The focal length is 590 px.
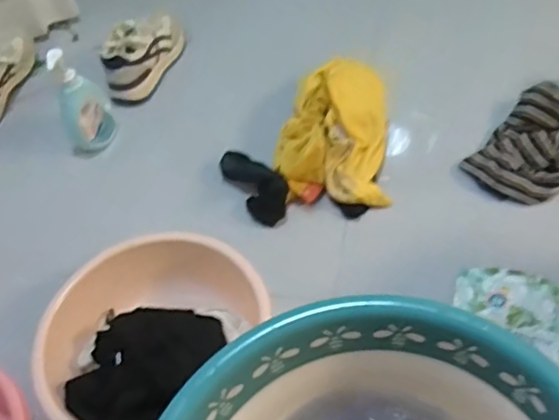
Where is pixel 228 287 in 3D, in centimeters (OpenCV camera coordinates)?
(-8.3, 12.8, 97.7)

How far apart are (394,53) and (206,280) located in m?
1.412

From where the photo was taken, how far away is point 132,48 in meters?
1.273

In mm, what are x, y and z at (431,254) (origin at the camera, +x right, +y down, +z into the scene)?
(265, 78, 999)

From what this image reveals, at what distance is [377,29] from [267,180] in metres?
1.174

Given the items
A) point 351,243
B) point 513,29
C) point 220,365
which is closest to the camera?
point 220,365

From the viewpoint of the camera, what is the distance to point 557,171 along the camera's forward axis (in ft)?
3.296

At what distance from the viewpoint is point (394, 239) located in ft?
3.353

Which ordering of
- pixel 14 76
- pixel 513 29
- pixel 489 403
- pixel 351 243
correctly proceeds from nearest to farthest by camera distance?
pixel 489 403 < pixel 351 243 < pixel 14 76 < pixel 513 29

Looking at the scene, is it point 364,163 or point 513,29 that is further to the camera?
point 513,29

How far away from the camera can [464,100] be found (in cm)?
217.3

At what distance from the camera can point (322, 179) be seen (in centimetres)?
105.1

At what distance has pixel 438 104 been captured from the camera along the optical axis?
219.7cm

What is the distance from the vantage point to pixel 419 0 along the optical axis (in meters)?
2.031

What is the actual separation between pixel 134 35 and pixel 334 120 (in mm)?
500

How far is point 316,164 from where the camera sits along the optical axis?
104.6cm

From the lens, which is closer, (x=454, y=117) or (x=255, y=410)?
(x=255, y=410)

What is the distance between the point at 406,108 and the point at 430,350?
1840 mm

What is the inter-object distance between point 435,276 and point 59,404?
603mm

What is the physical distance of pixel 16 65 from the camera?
1329 mm

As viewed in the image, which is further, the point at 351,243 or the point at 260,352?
the point at 351,243

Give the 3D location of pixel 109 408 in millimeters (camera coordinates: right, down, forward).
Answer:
(-221, 261, 782)

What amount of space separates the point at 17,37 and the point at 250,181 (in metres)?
0.689
